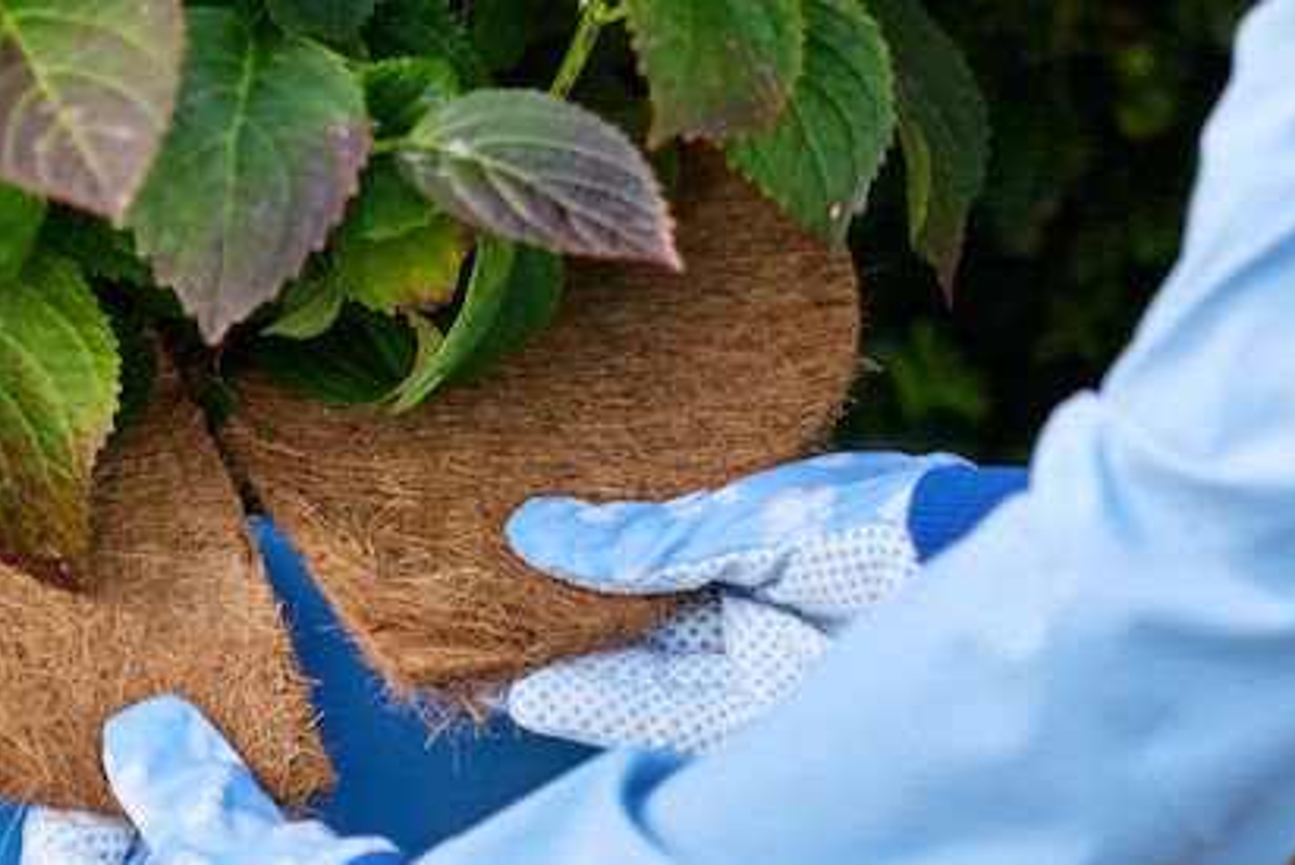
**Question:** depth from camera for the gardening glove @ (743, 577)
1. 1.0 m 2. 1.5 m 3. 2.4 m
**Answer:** 2

